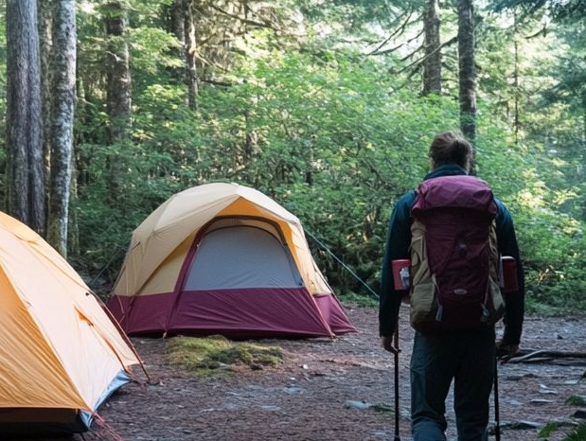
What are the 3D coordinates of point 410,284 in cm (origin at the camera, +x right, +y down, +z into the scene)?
(59, 32, 458)

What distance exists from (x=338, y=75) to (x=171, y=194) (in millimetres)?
4268

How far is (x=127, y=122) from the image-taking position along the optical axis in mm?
18533

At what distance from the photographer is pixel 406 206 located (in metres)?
4.75

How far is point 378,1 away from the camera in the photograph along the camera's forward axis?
68.7 feet

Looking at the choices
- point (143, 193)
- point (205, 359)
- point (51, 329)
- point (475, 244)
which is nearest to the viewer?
point (475, 244)

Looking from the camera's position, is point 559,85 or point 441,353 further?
point 559,85

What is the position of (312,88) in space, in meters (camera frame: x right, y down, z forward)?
(0.40, -2.71, 18.07)

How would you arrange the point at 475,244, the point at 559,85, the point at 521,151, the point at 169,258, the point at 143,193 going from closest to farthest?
the point at 475,244 → the point at 169,258 → the point at 559,85 → the point at 143,193 → the point at 521,151

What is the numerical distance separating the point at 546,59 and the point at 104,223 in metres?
18.3

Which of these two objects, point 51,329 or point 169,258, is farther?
point 169,258

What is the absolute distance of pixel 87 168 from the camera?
18.6 metres

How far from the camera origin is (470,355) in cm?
458

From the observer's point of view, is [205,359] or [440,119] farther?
[440,119]

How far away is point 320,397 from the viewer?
27.2 feet

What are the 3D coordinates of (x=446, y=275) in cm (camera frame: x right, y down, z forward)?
(75, 27, 444)

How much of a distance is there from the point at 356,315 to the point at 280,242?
3221mm

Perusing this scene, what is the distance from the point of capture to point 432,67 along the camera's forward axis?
71.9 feet

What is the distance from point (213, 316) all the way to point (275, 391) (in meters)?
3.07

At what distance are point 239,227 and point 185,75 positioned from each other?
31.7 feet

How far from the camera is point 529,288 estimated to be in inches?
686

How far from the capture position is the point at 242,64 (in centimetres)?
1886

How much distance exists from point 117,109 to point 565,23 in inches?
399
